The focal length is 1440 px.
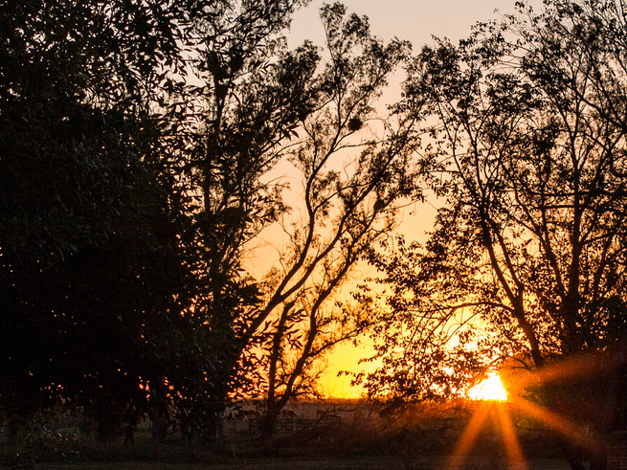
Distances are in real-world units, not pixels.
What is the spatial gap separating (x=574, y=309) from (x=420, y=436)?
33.0ft

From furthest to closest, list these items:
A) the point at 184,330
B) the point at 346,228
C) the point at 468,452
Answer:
the point at 468,452
the point at 346,228
the point at 184,330

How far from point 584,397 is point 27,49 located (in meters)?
34.4

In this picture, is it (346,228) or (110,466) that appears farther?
(110,466)

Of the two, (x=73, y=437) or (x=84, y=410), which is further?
(x=73, y=437)

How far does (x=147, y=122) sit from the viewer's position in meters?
12.3

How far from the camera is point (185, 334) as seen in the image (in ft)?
42.0

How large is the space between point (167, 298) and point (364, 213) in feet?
127

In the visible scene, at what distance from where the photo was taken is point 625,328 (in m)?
42.4

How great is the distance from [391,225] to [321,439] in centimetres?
2724

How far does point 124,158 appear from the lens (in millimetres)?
11599

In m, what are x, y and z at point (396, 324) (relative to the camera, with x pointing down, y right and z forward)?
(2.76, 2.55, 44.11)

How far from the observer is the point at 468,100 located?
1751 inches

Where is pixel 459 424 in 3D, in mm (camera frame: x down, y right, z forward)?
(6114, 4696, 46495)

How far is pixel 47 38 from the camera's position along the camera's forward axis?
1125cm

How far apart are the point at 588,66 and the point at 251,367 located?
2895cm

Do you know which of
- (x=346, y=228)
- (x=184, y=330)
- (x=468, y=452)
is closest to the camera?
(x=184, y=330)

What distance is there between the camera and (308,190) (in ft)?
174

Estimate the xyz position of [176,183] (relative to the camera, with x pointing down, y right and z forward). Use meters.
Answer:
(-0.47, -1.24, 13.08)

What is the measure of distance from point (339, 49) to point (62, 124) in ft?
129

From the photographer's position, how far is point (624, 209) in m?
42.2

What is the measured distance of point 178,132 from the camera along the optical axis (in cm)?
1276

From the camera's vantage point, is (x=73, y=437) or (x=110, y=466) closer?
(x=73, y=437)
